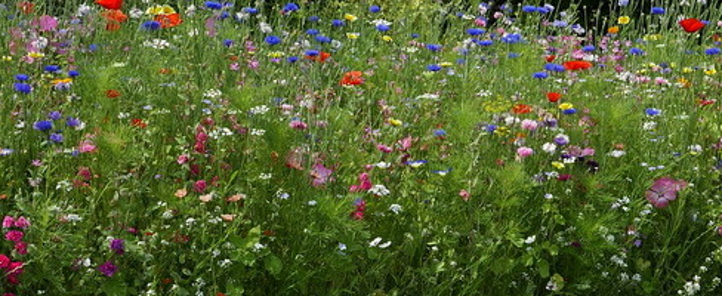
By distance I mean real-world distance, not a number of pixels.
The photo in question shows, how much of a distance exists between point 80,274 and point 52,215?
19cm

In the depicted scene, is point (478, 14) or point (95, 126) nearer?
point (95, 126)

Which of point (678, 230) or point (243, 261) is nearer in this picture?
point (243, 261)

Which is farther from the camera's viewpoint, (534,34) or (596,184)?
(534,34)

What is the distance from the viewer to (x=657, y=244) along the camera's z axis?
15.6 feet

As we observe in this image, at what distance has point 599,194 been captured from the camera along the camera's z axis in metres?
4.56

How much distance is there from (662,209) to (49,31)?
2530 mm

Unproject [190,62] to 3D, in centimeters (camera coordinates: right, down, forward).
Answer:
(-67, -34, 531)

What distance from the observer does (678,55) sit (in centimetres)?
563

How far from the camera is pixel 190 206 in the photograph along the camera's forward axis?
4.16 metres

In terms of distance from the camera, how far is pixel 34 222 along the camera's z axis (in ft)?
13.1

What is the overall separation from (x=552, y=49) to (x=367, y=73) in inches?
43.6

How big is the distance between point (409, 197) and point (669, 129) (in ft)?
3.75

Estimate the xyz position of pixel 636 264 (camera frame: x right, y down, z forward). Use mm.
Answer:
(962, 406, 4619)

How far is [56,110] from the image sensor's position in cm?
469

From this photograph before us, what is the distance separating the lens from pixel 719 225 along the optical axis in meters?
4.66

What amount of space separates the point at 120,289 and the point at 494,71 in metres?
2.11

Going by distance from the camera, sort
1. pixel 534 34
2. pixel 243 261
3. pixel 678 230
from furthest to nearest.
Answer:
pixel 534 34, pixel 678 230, pixel 243 261

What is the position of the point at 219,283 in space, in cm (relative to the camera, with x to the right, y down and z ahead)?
(-43, 42, 418)

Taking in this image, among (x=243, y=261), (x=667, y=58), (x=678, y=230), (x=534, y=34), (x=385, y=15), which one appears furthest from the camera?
(x=385, y=15)

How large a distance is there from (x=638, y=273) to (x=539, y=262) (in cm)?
44

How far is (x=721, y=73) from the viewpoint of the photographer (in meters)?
5.52

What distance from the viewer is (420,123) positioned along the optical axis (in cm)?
497
